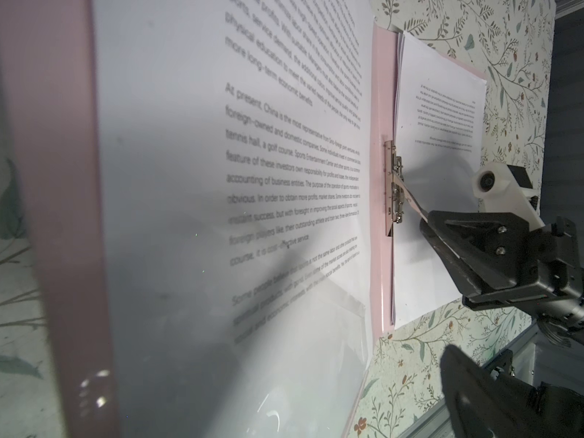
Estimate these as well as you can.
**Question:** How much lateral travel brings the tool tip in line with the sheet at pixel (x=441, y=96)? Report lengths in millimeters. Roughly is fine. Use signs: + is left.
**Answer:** -159

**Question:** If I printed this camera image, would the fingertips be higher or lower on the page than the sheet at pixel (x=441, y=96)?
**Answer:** lower

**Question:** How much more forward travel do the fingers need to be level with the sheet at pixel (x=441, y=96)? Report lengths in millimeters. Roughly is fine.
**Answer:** 280

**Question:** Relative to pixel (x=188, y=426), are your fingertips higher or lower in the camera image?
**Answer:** higher

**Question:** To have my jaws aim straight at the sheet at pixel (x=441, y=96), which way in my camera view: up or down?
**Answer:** up

